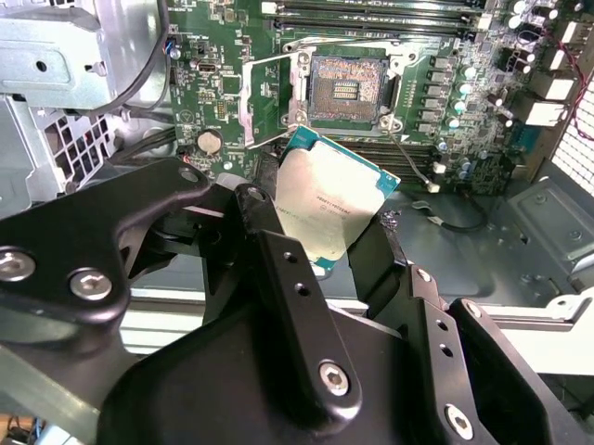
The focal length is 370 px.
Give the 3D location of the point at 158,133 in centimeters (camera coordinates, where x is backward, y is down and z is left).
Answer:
(-33.4, -8.0, 12.5)

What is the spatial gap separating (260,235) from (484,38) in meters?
0.271

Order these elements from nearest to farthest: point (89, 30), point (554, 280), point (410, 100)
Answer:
point (89, 30) → point (554, 280) → point (410, 100)

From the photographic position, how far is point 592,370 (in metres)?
0.252

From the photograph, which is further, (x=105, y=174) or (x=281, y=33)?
(x=105, y=174)

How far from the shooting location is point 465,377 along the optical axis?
0.258 feet

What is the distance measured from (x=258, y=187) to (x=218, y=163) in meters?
0.230

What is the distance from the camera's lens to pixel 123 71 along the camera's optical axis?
0.302 m

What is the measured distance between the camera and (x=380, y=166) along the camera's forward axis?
33.3 cm

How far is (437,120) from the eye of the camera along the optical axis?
30.6 centimetres

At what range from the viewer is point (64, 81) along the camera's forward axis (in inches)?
8.48

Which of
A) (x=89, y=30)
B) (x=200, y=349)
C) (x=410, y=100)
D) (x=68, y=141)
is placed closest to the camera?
(x=200, y=349)

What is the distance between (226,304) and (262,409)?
36 millimetres

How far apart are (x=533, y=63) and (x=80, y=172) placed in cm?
35.9

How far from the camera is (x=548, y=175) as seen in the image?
11.28 inches

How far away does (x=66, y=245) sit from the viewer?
0.067 metres

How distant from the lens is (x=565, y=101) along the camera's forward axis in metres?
0.268

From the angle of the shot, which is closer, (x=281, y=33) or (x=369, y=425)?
(x=369, y=425)

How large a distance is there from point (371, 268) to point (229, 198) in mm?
57

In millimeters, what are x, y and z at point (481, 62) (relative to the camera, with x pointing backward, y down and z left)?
(-280, -122, -143)

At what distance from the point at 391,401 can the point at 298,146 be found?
0.097 metres

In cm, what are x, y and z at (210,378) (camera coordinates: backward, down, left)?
(-6.1, 2.6, 1.4)

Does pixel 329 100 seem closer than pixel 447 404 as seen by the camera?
No
